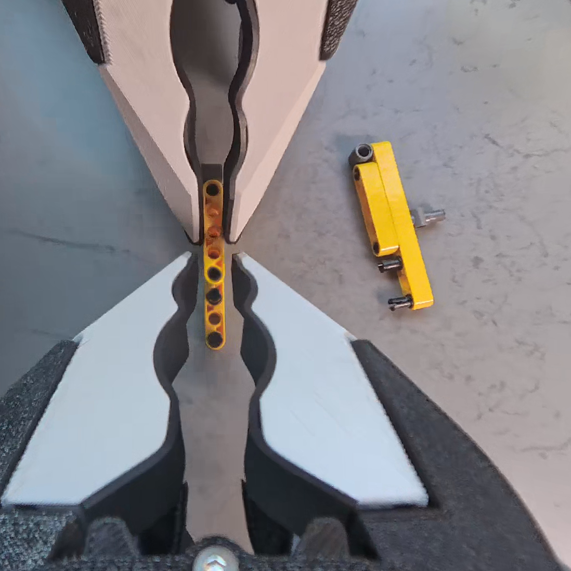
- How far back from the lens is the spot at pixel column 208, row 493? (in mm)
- About 154 mm.
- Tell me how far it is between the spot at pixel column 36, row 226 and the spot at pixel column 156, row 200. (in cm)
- About 5.0 cm.
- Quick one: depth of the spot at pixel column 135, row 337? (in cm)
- About 9.1 cm.
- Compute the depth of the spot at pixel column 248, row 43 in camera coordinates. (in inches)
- About 4.8 in.
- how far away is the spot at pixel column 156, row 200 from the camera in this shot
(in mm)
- About 168 mm.
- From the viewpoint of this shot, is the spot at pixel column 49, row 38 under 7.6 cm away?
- No.
